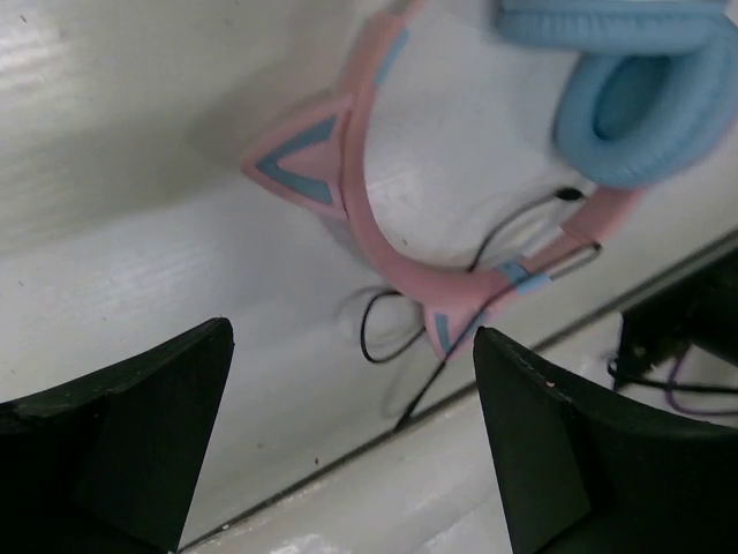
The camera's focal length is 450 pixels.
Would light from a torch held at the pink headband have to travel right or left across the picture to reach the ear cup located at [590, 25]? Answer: right
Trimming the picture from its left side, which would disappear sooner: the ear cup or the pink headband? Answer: the pink headband
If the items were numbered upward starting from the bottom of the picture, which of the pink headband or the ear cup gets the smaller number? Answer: the pink headband
